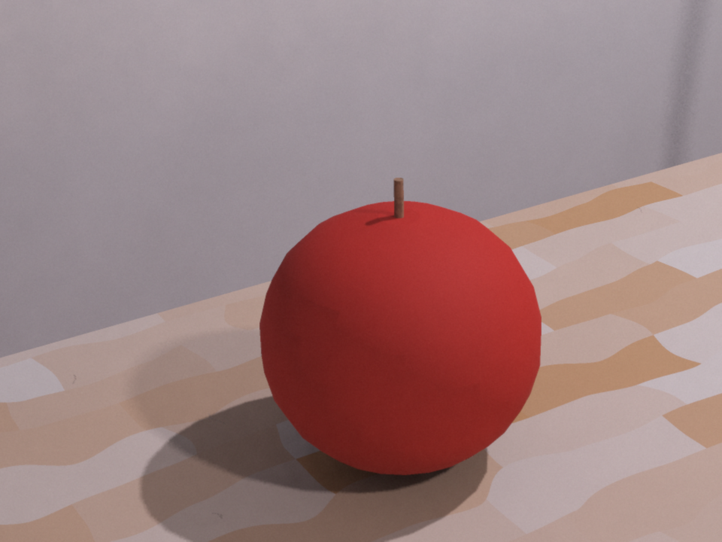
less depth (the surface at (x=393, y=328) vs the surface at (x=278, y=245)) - The surface at (x=393, y=328).
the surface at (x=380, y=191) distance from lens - 69.5 cm.
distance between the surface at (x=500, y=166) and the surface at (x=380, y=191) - 7.7 cm.
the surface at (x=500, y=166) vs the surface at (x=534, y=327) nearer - The surface at (x=534, y=327).
